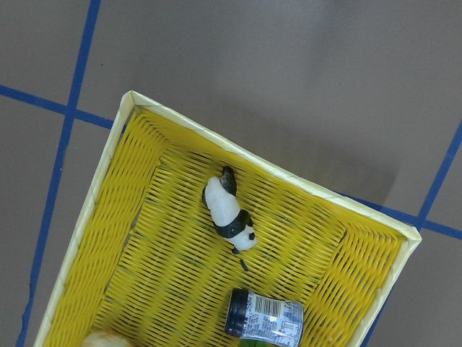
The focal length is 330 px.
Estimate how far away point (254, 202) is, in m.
0.365
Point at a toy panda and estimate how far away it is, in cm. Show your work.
Location: (233, 224)
Edges: (214, 177), (242, 250)
Size in the image = sqrt((242 - 214)**2 + (250 - 177)**2) = 78 px
True size ~ 7.9 cm
Distance = focal length * true size / size in the image = 330 * 7.9 / 78 = 33.4 cm
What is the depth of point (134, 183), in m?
0.340
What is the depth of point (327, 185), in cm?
36.8
